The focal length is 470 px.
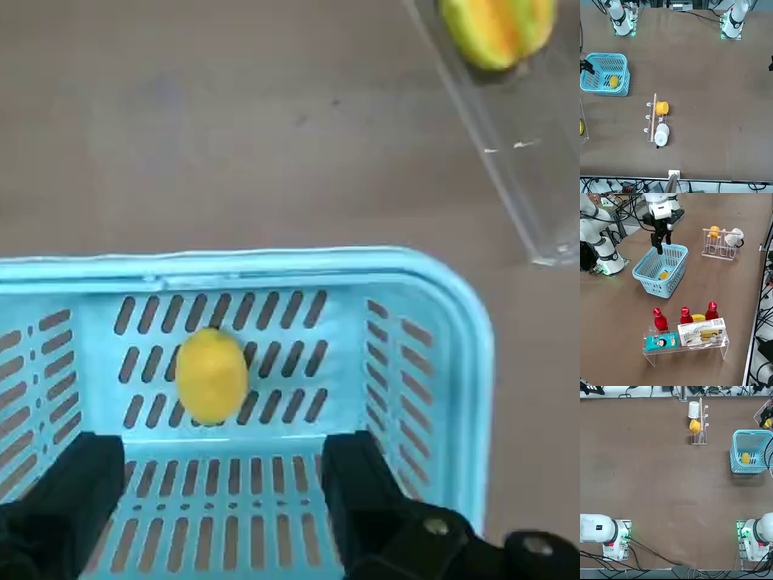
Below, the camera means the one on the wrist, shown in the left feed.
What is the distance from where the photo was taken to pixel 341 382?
1.458 ft

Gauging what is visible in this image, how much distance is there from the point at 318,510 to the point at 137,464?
0.562 ft

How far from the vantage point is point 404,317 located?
1.073ft

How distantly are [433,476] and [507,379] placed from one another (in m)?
0.198

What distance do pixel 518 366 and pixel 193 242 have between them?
0.328m

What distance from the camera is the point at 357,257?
247 millimetres

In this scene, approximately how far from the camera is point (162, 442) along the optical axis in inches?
17.32

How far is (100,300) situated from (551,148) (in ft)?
1.381

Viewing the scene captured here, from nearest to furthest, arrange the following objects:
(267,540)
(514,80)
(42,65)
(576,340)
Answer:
(267,540) → (42,65) → (514,80) → (576,340)

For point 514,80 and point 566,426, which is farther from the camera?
point 566,426

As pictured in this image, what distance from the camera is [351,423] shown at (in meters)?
0.452

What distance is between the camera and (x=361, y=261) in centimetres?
24.7

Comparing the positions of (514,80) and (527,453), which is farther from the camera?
(527,453)

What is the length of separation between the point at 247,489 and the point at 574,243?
1.189 feet

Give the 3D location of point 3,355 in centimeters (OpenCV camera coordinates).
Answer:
(-19.2, 4.4, 29.7)

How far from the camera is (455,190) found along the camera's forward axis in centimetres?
42.4

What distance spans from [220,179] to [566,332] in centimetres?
35.0

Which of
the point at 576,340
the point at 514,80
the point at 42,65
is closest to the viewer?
the point at 42,65

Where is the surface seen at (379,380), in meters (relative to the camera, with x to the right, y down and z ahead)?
(0.073, 0.075, 0.392)

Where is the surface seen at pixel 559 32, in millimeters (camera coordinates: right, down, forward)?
(224, -216, 407)

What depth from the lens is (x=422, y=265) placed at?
0.250 metres

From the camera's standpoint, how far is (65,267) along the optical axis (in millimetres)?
236

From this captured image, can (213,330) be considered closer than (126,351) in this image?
Yes
